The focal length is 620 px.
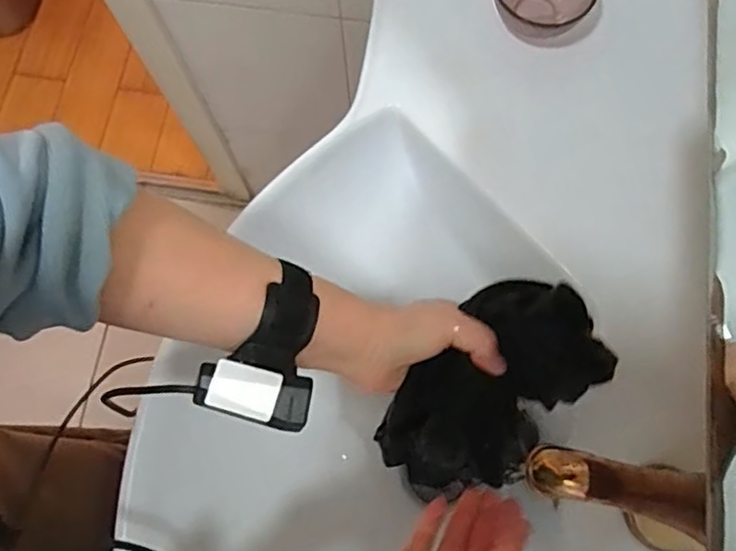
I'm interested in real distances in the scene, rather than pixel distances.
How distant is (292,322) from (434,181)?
270 mm

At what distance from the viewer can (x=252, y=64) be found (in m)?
0.909

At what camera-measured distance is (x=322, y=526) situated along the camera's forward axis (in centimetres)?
58.2

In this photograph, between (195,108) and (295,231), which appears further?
(195,108)

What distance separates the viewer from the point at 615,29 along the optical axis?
59.1cm

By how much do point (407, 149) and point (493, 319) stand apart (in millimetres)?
233

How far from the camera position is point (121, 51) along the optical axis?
143.6cm

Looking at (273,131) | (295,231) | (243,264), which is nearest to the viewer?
(243,264)

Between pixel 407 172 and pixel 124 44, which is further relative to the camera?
pixel 124 44

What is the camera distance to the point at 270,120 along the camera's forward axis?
1034mm

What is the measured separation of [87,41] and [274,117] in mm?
773

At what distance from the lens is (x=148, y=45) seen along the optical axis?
934 mm

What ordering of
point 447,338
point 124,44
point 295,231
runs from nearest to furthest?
1. point 447,338
2. point 295,231
3. point 124,44

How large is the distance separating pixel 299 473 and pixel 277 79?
0.591 meters

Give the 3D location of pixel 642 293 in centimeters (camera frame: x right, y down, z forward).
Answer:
(27.3, 1.8, 60.3)

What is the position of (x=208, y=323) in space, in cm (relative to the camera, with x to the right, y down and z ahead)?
(-9.5, 2.9, 37.5)

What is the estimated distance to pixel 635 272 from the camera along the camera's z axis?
23.77 inches

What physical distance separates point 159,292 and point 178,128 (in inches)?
50.14

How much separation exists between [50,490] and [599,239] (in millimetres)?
601

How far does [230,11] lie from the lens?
31.71 inches

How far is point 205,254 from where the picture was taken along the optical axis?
1.171 ft

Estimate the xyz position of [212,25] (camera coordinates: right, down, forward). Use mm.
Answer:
(-209, -337, 842)

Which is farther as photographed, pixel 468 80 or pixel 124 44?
pixel 124 44
